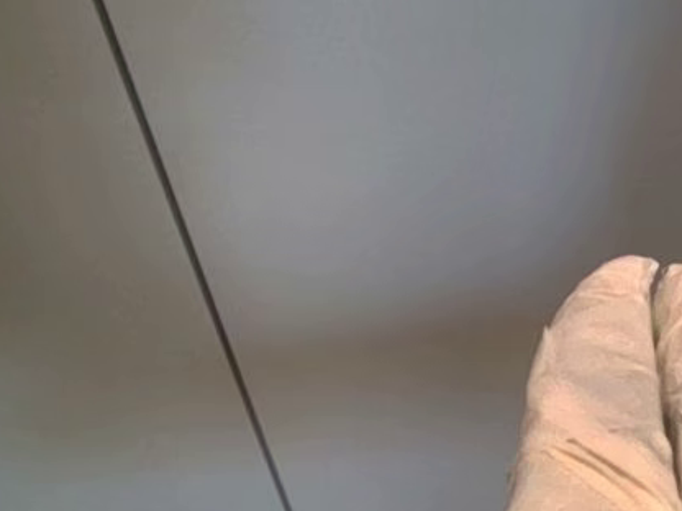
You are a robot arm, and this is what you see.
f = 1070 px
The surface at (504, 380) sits 673 millimeters from the camera.
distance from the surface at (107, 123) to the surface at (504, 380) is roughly 287 millimeters
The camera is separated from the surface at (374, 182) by 565 millimeters.
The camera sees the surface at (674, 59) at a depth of 533 millimeters.
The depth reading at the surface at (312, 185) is 561 millimeters.
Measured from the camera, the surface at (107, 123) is 525 millimeters away.
